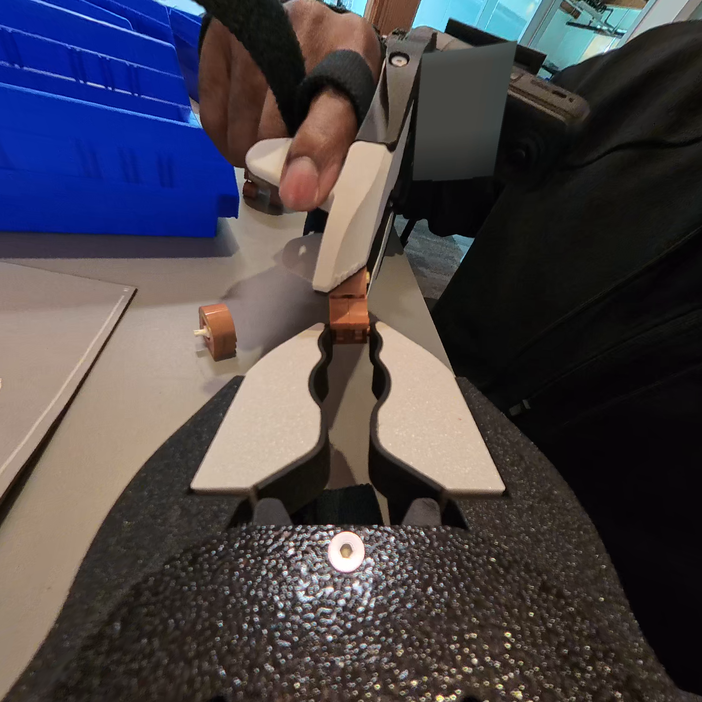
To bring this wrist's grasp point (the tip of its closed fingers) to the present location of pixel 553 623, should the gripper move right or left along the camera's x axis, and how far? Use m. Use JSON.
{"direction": "right", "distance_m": 0.029}

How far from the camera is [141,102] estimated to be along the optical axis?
13.18 inches

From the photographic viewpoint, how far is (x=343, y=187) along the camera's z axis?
0.344 ft

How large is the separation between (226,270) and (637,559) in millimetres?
380

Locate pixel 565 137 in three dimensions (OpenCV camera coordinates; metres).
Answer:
(0.107, -0.107, 0.148)

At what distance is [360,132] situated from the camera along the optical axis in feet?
0.357

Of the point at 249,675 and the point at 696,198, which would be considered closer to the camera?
the point at 249,675

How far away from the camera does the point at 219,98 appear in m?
0.147

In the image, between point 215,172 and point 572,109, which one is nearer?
point 572,109

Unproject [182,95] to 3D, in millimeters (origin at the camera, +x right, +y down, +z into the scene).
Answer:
(-199, -302, 348)

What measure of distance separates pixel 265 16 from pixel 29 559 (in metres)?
0.227

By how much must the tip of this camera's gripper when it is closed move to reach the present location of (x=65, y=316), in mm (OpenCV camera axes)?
(-192, -13, 56)

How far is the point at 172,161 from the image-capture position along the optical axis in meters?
0.229

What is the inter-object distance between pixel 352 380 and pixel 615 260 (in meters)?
0.223

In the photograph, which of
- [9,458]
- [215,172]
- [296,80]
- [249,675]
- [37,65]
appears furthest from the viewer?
[37,65]

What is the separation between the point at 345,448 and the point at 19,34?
467 mm

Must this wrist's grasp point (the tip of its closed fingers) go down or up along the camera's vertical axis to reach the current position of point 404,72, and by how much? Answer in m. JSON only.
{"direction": "up", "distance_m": 0.094}

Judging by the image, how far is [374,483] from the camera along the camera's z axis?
7.5 cm

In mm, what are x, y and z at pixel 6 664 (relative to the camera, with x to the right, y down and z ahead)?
(-129, 118, 110)

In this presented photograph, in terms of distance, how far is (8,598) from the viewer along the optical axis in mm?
120

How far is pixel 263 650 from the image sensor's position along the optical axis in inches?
1.55

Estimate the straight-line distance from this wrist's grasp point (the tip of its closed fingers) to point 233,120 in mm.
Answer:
121

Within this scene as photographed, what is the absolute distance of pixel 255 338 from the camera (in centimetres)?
24.5

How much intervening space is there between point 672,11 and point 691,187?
2798mm

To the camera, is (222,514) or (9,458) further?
(9,458)

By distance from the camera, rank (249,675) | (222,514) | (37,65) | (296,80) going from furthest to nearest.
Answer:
(37,65) > (296,80) > (222,514) > (249,675)

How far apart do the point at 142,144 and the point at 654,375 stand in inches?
15.16
